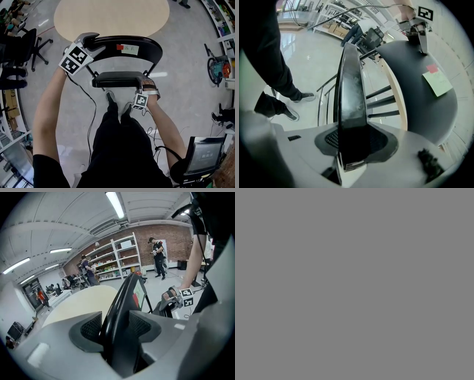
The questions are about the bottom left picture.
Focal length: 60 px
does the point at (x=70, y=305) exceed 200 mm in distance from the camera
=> yes
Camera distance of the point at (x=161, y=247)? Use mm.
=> 1307
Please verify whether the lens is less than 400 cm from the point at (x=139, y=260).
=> yes
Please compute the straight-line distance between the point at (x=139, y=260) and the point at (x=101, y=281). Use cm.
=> 258
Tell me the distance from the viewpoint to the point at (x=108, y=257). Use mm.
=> 3182
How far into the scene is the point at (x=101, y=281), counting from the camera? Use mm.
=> 3638
